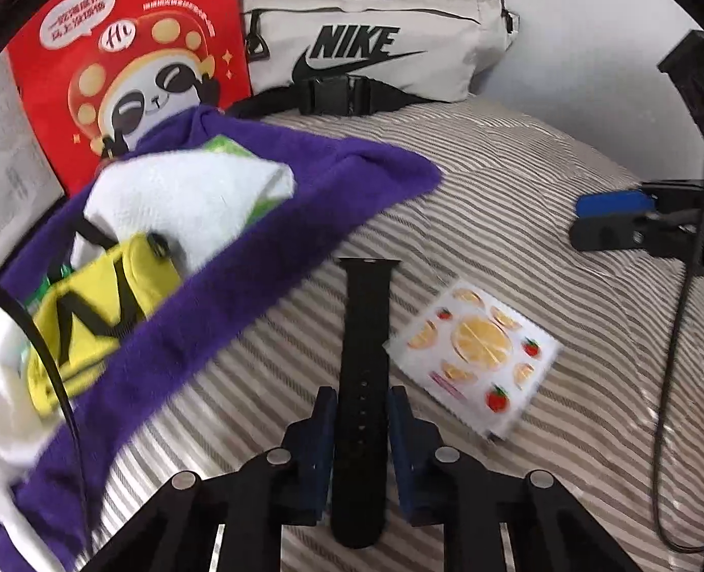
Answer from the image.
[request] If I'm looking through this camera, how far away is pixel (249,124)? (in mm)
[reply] approx. 217 millimetres
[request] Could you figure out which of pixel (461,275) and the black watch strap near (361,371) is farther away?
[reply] pixel (461,275)
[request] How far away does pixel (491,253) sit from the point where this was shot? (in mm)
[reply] approx. 170 millimetres
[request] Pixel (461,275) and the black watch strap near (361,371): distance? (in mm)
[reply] approx. 77 millimetres
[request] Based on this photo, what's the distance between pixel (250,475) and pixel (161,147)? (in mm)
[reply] approx. 292 millimetres
